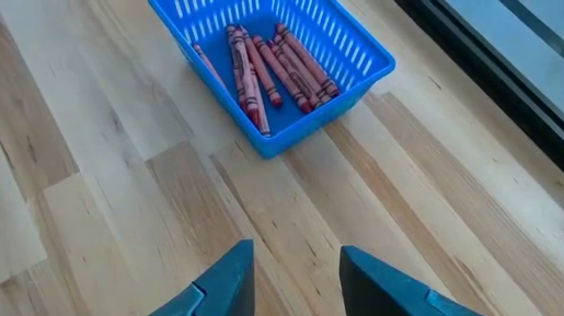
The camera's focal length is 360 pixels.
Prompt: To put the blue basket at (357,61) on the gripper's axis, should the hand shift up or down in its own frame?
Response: up

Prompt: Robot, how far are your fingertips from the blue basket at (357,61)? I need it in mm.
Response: 207mm

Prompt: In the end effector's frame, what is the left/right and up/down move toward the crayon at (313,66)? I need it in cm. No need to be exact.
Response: right 2cm; up 5cm

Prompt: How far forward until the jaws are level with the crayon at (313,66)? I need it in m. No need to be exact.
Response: 0.22m

